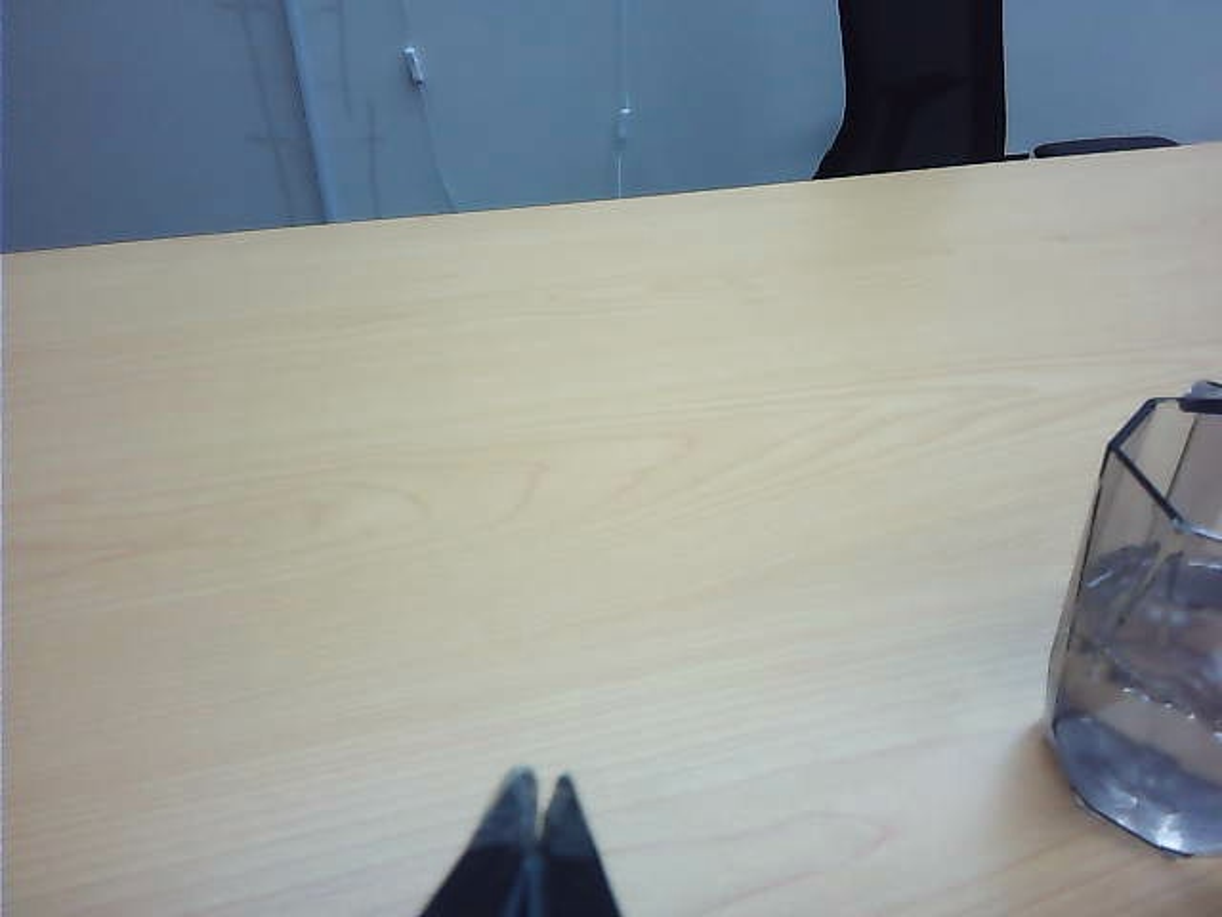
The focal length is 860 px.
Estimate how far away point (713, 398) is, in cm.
44.3
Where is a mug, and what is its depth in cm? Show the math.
Position in the image: (1146, 669)
Edge pixels: (1133, 413), (1133, 835)
Apparent size = 835 - 413 = 422 px
Physical size ≈ 11.5 cm
Distance = focal length * physical size / apparent size = 860 * 11.5 / 422 = 23.4 cm
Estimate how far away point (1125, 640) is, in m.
0.215
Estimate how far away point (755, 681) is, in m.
0.286
